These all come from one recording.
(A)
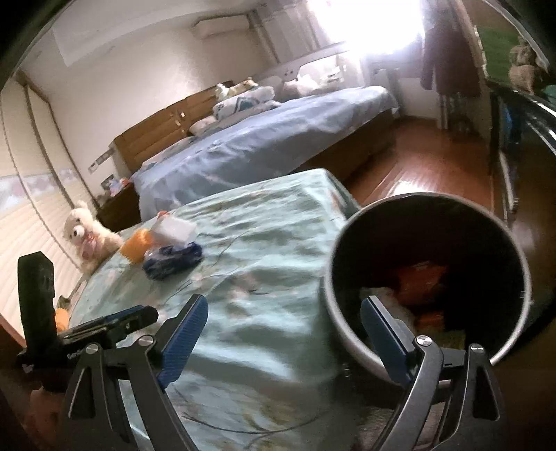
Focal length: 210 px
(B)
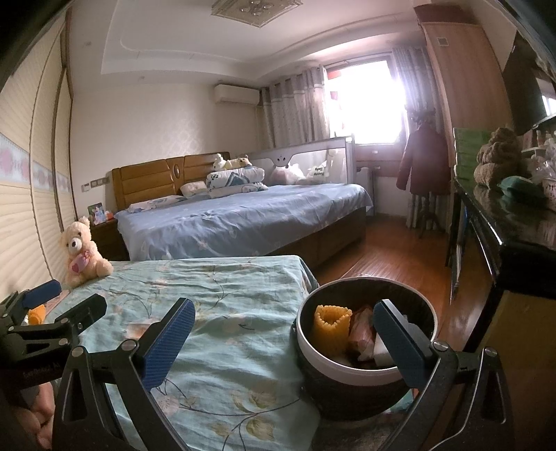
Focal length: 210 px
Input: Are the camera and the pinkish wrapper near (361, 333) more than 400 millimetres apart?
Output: no
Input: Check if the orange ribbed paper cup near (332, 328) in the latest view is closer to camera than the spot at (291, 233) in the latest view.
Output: yes
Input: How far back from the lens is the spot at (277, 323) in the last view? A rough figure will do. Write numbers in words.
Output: three hundred nine millimetres
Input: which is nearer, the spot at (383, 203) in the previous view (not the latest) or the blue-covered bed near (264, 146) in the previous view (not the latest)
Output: the spot at (383, 203) in the previous view (not the latest)
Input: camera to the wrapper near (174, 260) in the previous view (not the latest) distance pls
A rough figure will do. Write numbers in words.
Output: two hundred ninety millimetres
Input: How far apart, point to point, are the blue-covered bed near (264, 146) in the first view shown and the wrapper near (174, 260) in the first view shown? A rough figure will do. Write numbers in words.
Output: five hundred ninety-eight millimetres
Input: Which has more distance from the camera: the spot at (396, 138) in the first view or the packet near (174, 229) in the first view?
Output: the spot at (396, 138) in the first view
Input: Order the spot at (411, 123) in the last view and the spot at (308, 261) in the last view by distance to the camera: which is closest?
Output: the spot at (308, 261) in the last view
